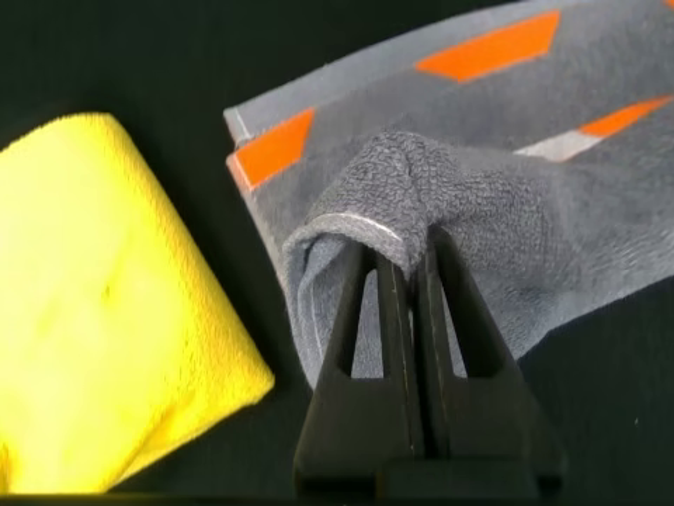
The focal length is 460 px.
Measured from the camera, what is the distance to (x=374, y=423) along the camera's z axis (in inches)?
2.70

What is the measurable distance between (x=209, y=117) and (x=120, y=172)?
0.062 meters

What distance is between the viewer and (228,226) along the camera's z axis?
0.791 feet

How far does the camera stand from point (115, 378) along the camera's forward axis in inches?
7.12

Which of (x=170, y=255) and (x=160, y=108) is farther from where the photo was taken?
(x=160, y=108)

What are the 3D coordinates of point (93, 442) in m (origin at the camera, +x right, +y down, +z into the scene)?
(-0.091, 0.071, 0.175)

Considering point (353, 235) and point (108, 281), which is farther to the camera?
point (108, 281)

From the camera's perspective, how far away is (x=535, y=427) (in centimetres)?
6.8

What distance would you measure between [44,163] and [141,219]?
46 mm

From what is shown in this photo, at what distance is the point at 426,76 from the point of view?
253 mm

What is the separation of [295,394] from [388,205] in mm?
153

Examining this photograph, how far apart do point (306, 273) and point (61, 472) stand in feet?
0.406

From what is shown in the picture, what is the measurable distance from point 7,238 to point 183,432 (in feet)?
0.350

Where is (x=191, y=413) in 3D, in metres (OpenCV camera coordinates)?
(-0.060, 0.067, 0.192)

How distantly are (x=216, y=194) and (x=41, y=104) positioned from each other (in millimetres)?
101

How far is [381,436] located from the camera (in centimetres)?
6.7

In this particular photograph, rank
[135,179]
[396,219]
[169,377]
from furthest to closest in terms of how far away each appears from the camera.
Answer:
[135,179]
[169,377]
[396,219]

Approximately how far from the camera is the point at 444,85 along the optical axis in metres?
0.252

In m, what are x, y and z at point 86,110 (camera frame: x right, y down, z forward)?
(-0.130, -0.074, 0.241)

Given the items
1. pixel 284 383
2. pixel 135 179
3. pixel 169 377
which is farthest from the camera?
pixel 284 383

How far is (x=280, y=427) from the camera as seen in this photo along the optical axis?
0.231 m

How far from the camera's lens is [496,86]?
0.253 metres

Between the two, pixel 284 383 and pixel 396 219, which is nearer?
pixel 396 219
